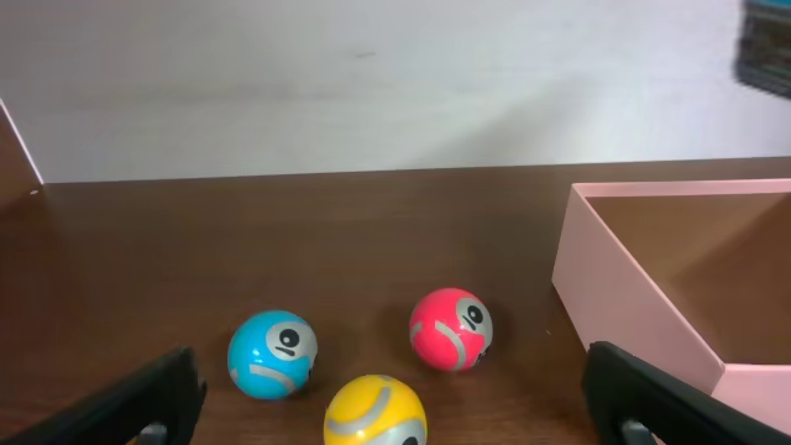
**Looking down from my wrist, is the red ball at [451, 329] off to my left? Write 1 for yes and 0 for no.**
0

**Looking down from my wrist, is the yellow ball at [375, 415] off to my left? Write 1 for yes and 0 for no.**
1

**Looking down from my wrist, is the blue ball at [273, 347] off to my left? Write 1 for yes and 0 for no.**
1

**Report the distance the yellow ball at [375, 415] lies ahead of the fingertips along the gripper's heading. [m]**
Roughly 0.072 metres

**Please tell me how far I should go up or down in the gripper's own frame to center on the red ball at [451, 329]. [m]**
Down: 0.109 metres

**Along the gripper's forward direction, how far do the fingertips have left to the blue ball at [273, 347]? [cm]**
Roughly 12.0 centimetres

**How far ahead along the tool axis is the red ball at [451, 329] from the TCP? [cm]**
Roughly 13.8 centimetres

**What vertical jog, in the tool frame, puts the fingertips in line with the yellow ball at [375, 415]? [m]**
Down: 0.109 metres

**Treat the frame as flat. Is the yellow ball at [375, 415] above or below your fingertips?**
Below

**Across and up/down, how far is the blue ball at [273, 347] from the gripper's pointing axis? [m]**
Left: 0.077 metres; down: 0.108 metres

